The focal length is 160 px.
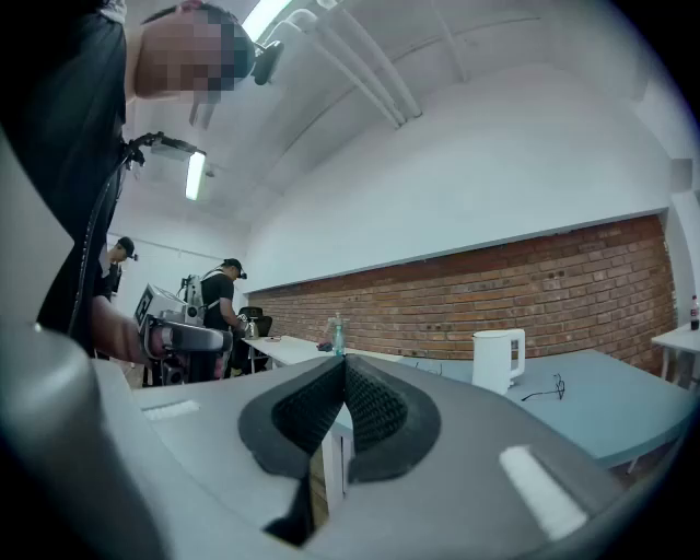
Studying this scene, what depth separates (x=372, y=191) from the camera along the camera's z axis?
4.382 feet

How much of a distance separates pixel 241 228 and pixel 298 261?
277.2 cm

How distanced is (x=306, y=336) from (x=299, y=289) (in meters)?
0.610

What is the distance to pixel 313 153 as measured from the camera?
6.259ft

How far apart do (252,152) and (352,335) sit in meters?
2.638

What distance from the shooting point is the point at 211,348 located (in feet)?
0.561

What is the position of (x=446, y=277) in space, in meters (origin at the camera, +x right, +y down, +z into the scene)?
(0.648, 0.006, 0.992)

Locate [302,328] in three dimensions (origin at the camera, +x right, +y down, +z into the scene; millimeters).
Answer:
(-548, 624, 1874)

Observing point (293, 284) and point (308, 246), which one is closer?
point (308, 246)

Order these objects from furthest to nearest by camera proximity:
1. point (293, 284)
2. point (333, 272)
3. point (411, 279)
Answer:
point (293, 284) > point (333, 272) > point (411, 279)

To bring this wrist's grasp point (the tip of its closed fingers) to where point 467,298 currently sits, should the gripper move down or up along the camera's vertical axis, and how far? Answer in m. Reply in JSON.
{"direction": "down", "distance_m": 0.081}

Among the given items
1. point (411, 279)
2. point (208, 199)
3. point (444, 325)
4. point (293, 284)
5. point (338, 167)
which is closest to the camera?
point (444, 325)

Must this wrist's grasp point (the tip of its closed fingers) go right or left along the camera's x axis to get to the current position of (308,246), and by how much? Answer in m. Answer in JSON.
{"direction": "left", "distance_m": 0.439}

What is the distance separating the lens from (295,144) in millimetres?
1749

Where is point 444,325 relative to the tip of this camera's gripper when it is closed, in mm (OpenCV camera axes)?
(623, 261, 839)

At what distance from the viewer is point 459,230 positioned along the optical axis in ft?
2.804

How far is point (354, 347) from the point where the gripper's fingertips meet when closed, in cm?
136.6

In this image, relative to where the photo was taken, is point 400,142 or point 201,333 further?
point 400,142

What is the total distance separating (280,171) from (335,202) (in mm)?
1348

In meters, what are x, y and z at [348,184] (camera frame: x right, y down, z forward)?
(-0.001, -0.944, 1.559)

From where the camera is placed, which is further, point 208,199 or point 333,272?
point 208,199

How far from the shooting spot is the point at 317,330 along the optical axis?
1693 mm

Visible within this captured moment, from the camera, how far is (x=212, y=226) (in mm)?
3001

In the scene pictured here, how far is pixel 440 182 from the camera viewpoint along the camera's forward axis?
3.152 ft

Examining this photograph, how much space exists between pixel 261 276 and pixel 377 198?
7.518 feet

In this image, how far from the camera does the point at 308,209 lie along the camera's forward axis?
6.444 feet

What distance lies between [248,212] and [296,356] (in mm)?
3397
